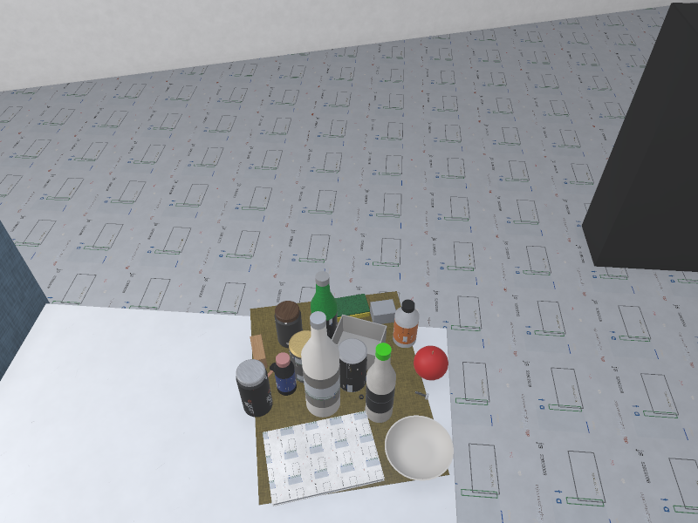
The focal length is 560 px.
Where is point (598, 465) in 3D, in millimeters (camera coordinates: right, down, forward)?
(856, 700, 1925)

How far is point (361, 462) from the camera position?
1.140m

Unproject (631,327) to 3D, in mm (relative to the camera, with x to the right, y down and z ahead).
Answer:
(1177, 275, 2337)

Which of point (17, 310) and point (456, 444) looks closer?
point (17, 310)

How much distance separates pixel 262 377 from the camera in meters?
1.134

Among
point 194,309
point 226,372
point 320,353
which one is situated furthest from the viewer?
point 194,309

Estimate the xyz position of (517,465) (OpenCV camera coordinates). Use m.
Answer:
(0.579, 0.702, 1.923)

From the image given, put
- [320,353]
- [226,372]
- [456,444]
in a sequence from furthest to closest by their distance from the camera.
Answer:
[456,444], [226,372], [320,353]

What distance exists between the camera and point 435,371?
4.071ft

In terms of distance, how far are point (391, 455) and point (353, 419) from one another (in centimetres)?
11.3

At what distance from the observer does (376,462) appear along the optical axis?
1.140 metres

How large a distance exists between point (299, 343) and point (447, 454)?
15.12 inches

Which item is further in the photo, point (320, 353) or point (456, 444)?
point (456, 444)

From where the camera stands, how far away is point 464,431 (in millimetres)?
2011

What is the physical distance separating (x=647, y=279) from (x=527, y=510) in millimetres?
1271

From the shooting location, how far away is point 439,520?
1.072m

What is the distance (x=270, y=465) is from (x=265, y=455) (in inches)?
0.97

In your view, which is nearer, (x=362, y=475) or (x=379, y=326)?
(x=362, y=475)

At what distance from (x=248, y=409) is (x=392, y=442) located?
1.027ft

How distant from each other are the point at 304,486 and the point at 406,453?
21.7cm

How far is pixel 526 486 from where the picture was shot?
1.873 meters

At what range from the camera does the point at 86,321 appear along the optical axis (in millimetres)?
1407

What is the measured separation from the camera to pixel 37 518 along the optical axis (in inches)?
42.33
